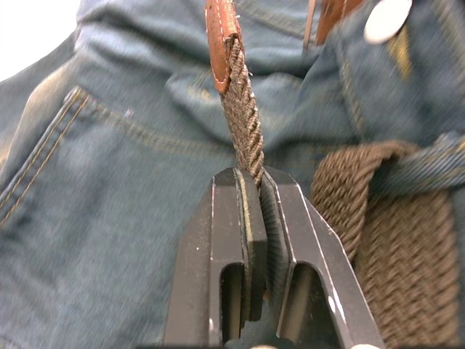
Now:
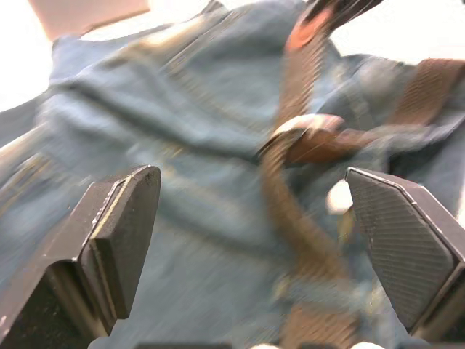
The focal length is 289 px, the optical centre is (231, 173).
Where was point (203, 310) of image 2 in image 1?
hidden
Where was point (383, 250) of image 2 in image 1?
on the gripper
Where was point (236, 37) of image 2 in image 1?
out of view
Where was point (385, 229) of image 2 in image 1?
on the gripper
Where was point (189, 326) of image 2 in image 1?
hidden
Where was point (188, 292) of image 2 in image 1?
hidden
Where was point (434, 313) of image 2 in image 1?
on the gripper
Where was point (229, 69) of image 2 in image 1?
out of view
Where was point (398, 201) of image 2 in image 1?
on the gripper
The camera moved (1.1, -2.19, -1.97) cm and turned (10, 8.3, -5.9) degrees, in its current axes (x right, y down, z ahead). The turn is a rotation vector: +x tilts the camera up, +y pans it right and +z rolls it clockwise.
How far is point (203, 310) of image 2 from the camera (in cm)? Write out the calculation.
Same point in image 1: hidden, so can't triangulate
Depth ≈ 16.6 cm
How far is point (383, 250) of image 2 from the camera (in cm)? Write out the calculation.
Same point in image 1: it moves with the camera, so can't triangulate
Depth ≈ 8.4 cm
